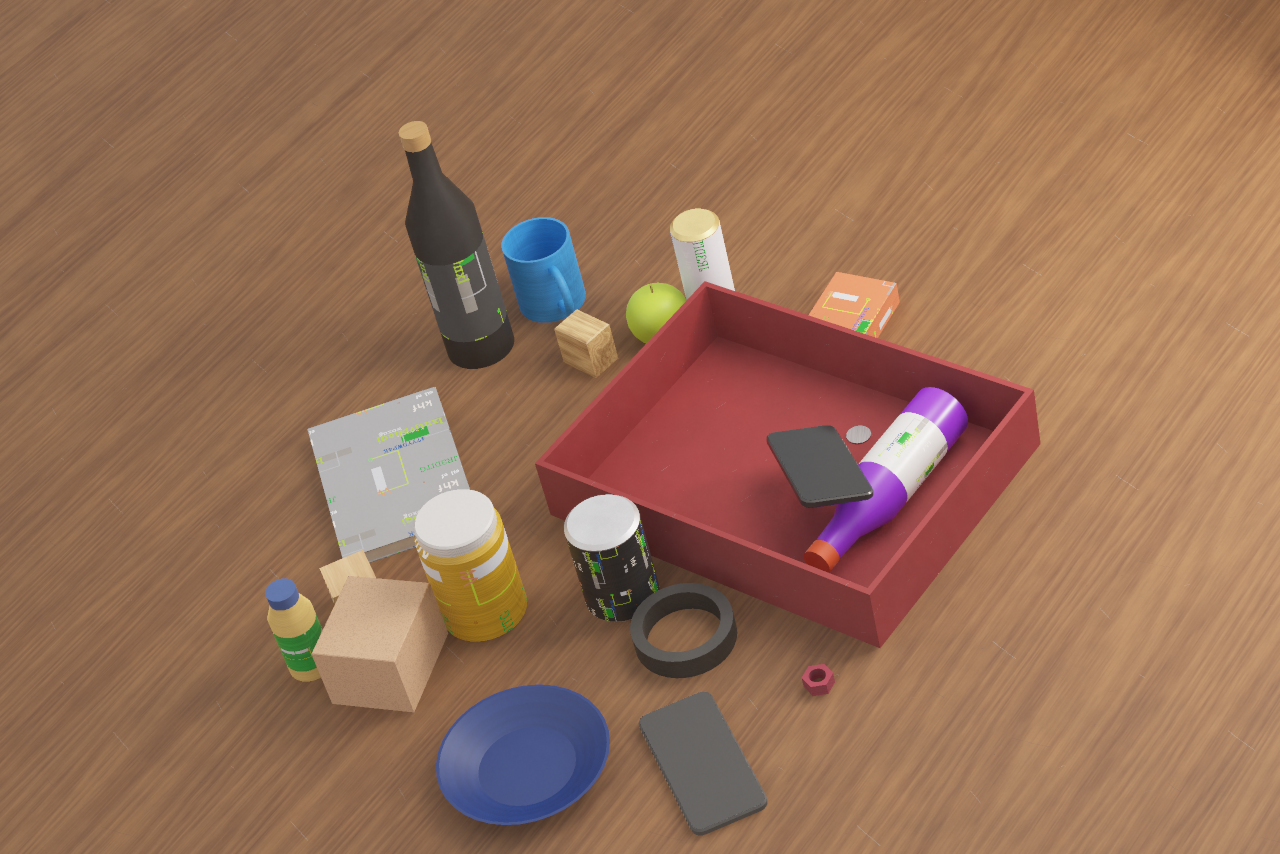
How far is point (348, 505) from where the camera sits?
2.719 m

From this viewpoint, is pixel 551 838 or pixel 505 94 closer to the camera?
pixel 551 838

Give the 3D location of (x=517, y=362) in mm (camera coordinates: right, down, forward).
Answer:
(-133, -70, 2856)

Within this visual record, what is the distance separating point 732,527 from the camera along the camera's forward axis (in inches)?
102.70

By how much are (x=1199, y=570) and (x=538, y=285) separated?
0.805m

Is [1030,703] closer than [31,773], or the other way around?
[1030,703]

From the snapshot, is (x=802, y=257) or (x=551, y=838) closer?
(x=551, y=838)

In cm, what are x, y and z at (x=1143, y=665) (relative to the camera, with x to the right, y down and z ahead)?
(45.9, 21.7, 238.6)

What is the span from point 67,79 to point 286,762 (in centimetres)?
128.2

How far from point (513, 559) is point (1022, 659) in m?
0.500

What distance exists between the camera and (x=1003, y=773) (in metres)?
2.329

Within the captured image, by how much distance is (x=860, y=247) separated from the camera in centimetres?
288.4

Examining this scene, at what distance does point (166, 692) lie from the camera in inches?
102.33

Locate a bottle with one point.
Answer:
[453,259]

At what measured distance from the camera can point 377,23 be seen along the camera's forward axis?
3.390 meters

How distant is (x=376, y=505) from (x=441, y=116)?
684mm

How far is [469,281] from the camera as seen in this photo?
2781mm

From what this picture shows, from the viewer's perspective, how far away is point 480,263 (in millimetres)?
2780
